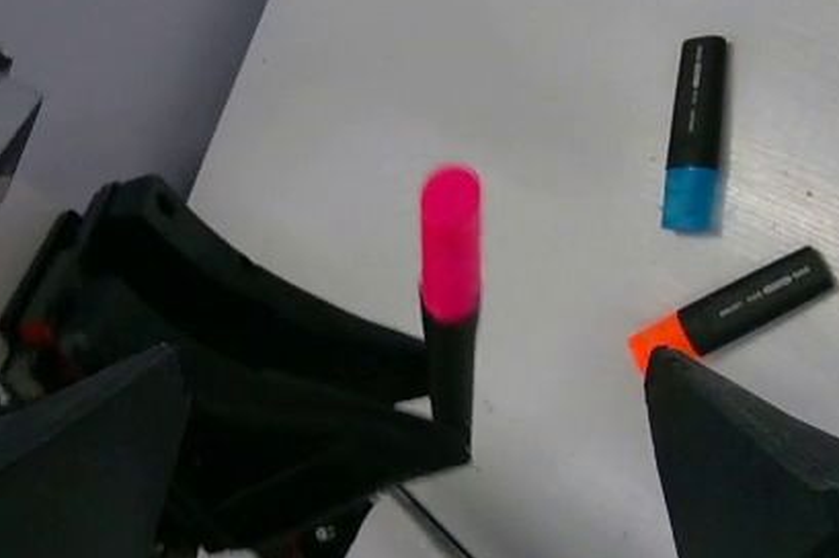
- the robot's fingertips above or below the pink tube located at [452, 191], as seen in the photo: Below.
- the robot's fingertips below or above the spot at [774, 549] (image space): Above.
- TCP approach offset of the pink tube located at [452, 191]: 0.061 metres.
